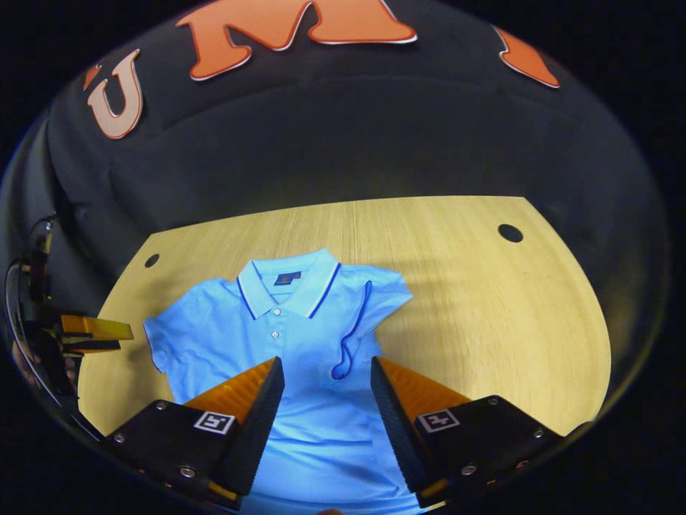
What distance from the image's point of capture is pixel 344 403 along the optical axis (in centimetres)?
19.0

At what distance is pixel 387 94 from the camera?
0.825ft

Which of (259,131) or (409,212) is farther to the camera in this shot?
(409,212)

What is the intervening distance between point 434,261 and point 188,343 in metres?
0.388

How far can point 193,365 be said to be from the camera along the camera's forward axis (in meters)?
0.227

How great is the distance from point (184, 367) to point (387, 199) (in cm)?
49.5

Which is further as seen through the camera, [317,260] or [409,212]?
[409,212]

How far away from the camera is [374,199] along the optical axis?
45.5 centimetres

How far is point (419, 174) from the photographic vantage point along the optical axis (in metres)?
0.387

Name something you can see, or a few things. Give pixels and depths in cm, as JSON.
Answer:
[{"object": "shirt", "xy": [293, 343], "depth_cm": 25.3}, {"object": "table", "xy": [492, 315], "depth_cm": 24.5}]

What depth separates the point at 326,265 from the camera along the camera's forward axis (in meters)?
0.330

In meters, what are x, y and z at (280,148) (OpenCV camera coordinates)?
(-0.103, -0.214, 0.342)

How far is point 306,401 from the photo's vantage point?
0.196 meters

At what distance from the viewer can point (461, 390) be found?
184mm

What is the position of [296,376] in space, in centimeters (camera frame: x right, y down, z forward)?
(-4.9, 15.1, 22.1)

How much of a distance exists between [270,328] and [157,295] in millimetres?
281

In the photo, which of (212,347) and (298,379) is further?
(212,347)

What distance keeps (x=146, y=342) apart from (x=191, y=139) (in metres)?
0.429
